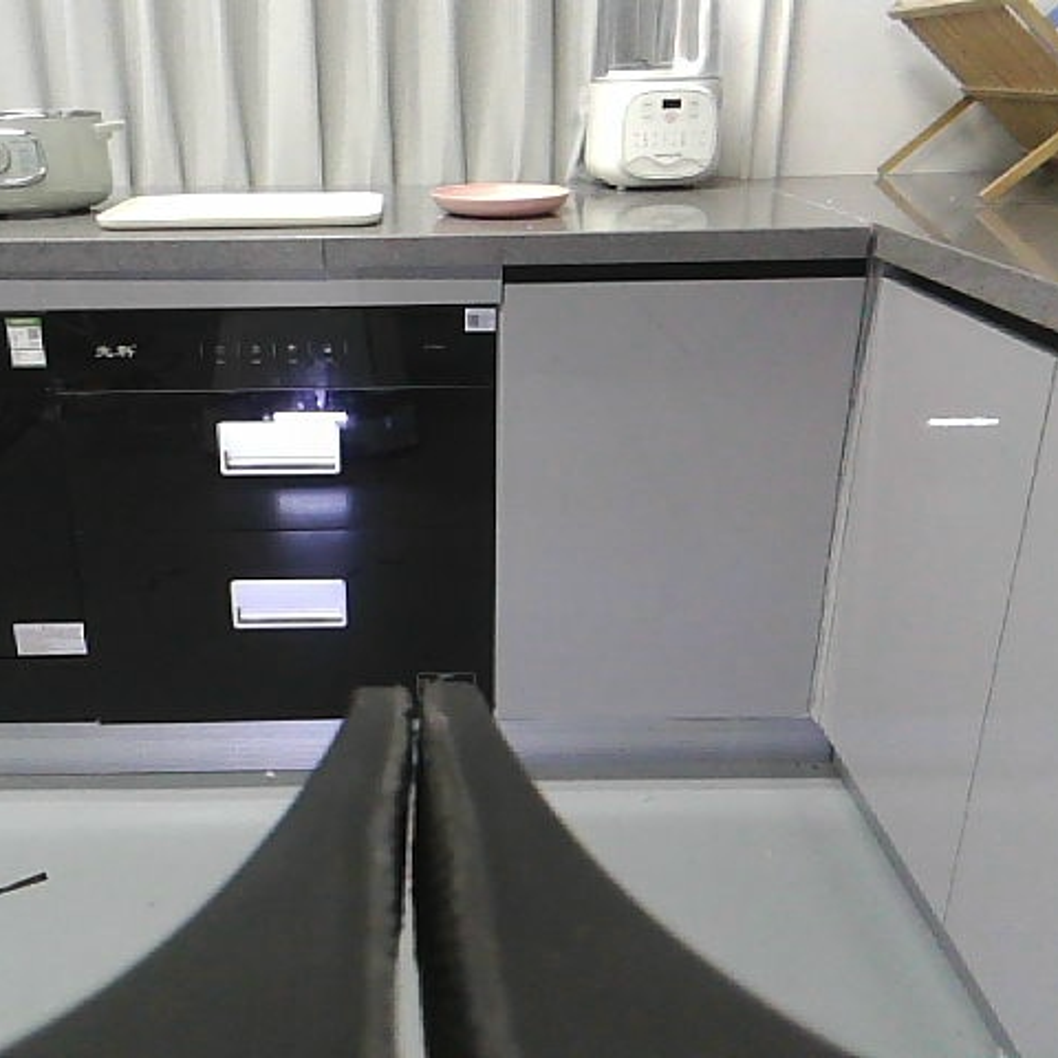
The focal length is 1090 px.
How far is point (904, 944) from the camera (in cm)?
131.8
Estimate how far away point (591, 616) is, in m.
1.56
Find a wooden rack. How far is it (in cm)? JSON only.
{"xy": [1008, 60], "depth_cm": 156.0}
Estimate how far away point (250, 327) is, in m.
1.41
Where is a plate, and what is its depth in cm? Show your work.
Position in the image: (470, 199)
Edge pixels: (435, 200), (565, 200)
Size in the image = 565 - 435 = 130 px
Physical size ~ 17.5 cm
Distance = focal length * physical size / size in the image = 1090 * 17.5 / 130 = 146.7 cm
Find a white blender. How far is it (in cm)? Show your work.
Position in the image: (655, 89)
Edge pixels: (589, 93), (719, 93)
Size in the image = 719 - 589 = 130 px
Physical size ~ 20.2 cm
Distance = focal length * physical size / size in the image = 1090 * 20.2 / 130 = 169.4 cm
